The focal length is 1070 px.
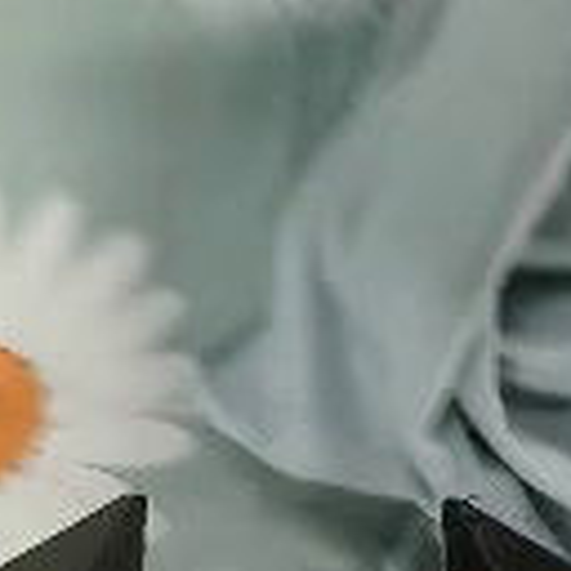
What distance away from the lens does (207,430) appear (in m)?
0.291

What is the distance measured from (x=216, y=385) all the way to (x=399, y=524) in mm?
77

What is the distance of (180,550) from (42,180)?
0.105 metres

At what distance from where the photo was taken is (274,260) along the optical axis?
0.297 meters

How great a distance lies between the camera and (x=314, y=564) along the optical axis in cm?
31.0

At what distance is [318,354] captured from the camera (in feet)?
0.999

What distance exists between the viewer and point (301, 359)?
0.302 m

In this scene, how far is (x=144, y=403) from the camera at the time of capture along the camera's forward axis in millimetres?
282

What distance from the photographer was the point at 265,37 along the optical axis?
29.3cm

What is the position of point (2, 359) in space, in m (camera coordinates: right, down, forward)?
(-0.069, 0.018, 0.264)

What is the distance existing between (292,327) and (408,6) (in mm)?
97

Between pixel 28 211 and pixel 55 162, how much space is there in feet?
0.046

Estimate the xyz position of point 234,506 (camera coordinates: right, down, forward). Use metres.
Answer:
(-0.014, 0.062, 0.296)

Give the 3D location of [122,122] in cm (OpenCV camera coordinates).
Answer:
(-4.1, -4.1, 27.6)

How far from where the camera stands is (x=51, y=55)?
10.56 inches

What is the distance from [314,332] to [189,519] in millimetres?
63

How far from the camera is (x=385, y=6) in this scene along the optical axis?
30.9cm

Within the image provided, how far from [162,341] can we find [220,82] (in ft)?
0.229
